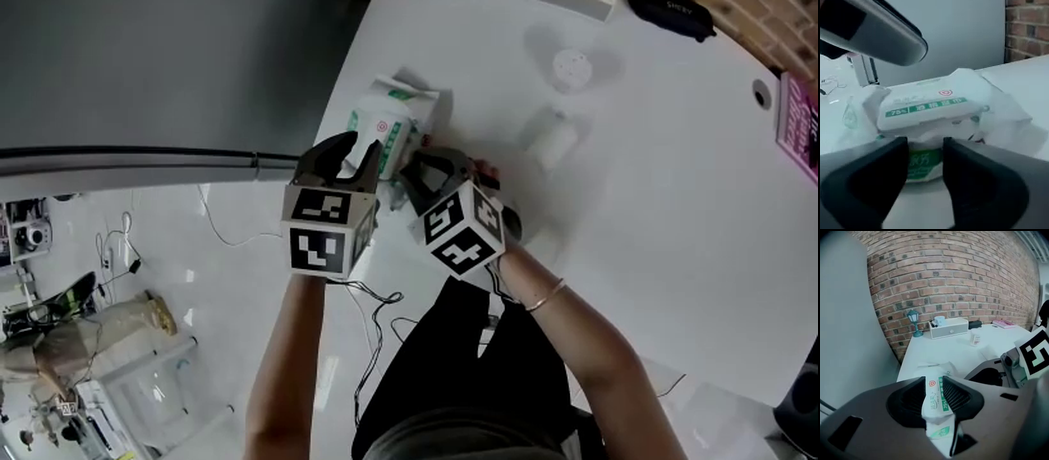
Is the point at (1031, 77) nearer to the point the photo was taken from than the wet wipes pack seen at (937, 101)?
1: Yes
2: No
2
is the camera less than 10 cm away from the point at (973, 103)
1: Yes
2: No
2
Could you work out the distance between the wet wipes pack seen at (937, 101) and the point at (971, 7)?
1: 20.5 cm
2: 40.5 cm
2
Is the separation between the point at (975, 54) and the camera under 100 cm?
1: Yes
2: No
1
